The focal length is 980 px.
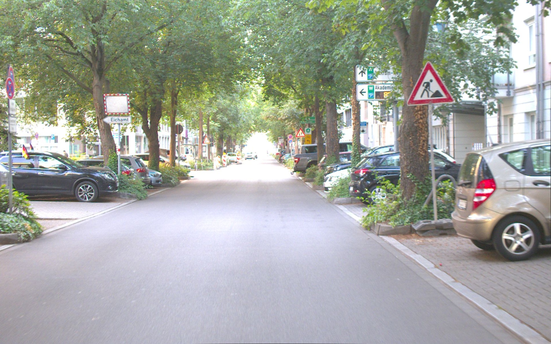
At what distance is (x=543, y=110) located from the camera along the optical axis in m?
32.0

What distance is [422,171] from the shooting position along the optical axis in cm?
1808

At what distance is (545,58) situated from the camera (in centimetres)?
3102

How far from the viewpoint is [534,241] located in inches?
512

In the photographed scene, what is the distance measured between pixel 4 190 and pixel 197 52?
80.5 ft

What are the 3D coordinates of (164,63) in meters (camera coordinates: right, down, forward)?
(-4.86, -4.61, 43.54)

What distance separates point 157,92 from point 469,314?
40.6 m

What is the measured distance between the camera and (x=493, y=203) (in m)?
13.1

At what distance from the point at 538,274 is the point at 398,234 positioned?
6042 mm

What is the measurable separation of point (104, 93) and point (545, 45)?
1520 cm

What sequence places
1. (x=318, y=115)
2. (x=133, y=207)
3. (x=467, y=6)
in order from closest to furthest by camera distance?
(x=467, y=6), (x=133, y=207), (x=318, y=115)

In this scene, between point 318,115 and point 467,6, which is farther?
point 318,115

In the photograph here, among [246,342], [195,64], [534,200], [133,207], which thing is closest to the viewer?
[246,342]

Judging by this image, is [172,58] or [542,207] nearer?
[542,207]

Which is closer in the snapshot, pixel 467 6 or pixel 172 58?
pixel 467 6

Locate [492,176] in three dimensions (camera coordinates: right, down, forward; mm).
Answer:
(2943, 103, 13221)

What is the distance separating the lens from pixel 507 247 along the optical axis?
13024mm

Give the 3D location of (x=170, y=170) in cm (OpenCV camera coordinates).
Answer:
(-519, 12, 4935)

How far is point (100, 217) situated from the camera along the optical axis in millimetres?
25404

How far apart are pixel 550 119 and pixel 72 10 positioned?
49.5 ft

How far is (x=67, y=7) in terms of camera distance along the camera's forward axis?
28400 mm

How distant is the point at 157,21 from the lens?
3763 centimetres

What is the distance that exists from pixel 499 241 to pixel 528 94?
21657 mm
